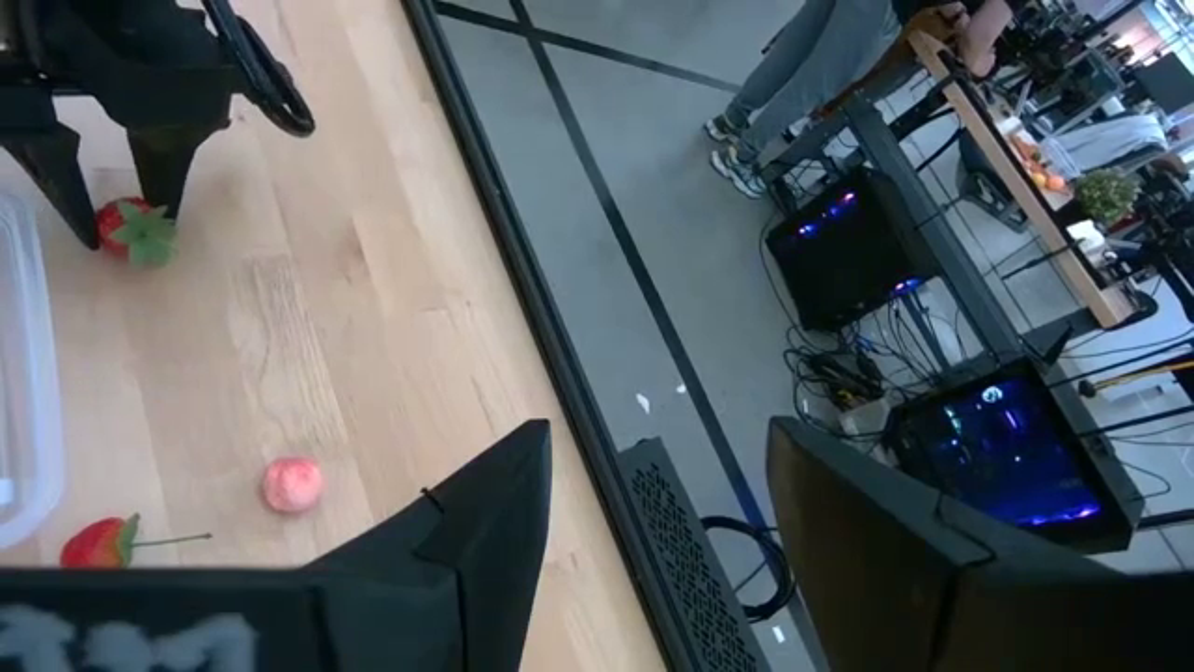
- Camera-to-green stem range?
- about 0.301 m
- How wide is the small pink ball where the fingers would close on it?
- about 0.030 m
- Please report the distance between the lens and the strawberry @ (135, 224).
- about 0.324 m
